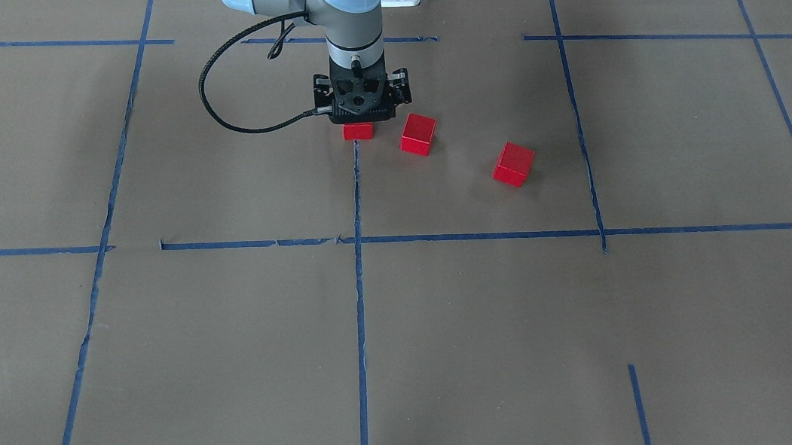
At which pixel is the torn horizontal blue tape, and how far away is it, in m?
(218, 245), 0.821 m
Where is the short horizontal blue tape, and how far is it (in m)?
(55, 249), 0.809 m
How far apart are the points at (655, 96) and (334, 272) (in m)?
0.675
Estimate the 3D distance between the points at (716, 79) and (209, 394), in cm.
104.5
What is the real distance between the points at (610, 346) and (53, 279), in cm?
84.7
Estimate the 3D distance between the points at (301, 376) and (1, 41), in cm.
82.9
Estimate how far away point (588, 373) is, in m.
0.762
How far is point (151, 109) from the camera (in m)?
0.917
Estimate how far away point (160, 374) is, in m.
0.742
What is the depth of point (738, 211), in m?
0.883
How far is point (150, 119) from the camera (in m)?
0.910
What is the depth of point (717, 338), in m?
0.792
